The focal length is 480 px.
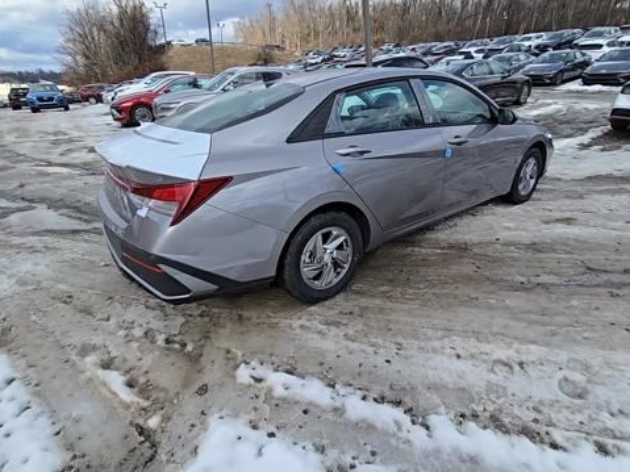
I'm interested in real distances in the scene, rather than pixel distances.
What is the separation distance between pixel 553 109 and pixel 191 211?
13.3m

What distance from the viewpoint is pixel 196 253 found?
9.15 ft

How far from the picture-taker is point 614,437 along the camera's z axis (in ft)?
7.24

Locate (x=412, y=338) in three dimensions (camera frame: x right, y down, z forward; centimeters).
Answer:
(62, 65, 301)

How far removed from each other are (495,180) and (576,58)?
68.7 feet

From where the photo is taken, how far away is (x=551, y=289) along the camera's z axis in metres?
3.49

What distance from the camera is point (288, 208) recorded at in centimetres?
300

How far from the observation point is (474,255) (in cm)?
413

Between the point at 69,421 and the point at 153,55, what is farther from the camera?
the point at 153,55

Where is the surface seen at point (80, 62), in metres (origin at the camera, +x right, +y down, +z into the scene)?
(-27.53, -20.43, 56.54)

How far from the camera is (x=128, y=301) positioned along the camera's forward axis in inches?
143

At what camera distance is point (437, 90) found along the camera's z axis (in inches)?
162

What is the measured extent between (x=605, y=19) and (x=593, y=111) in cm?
5989

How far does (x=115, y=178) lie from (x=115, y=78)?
57457mm

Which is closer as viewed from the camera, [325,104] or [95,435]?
[95,435]

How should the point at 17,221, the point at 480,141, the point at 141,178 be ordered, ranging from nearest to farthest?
the point at 141,178, the point at 480,141, the point at 17,221

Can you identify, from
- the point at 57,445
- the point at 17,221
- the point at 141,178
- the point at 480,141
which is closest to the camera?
the point at 57,445

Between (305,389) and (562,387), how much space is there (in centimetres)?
137

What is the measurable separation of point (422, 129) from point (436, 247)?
110 centimetres

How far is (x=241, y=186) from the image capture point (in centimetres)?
283

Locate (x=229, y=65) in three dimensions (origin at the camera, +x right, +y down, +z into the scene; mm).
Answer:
(-12454, -24949, 69852)

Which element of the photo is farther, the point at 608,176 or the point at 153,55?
the point at 153,55

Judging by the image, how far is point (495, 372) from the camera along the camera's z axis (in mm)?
2659
